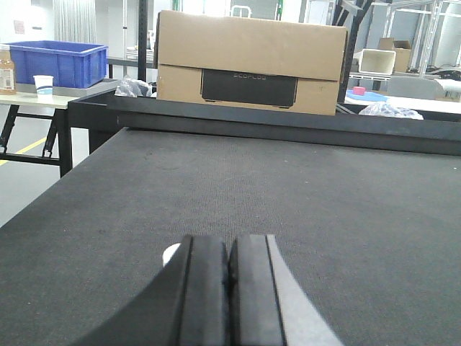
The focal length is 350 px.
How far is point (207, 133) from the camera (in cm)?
91.7
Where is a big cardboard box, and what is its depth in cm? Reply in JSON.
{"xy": [248, 60], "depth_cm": 88.4}
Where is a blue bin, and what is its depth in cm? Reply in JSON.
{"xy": [61, 60], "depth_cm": 144.0}
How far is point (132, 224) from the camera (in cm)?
45.0
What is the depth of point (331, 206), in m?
0.556
